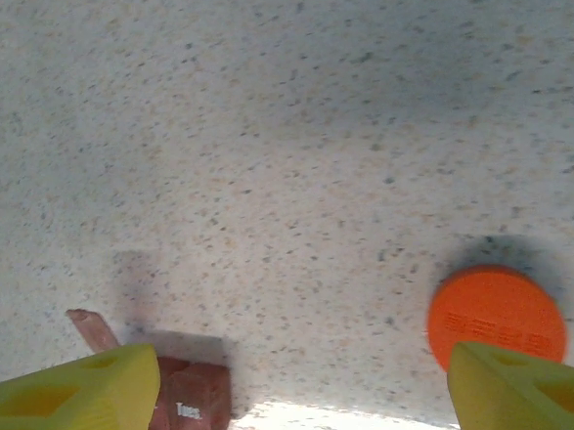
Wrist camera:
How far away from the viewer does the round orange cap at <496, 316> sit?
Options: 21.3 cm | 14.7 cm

14.7 cm

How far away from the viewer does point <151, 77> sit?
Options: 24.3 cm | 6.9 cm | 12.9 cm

24.3 cm

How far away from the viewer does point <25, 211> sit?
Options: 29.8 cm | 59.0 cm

29.8 cm

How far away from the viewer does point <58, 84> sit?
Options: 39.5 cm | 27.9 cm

27.9 cm

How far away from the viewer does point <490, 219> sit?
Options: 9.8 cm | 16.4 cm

16.4 cm

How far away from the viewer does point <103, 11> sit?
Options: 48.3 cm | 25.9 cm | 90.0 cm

25.9 cm

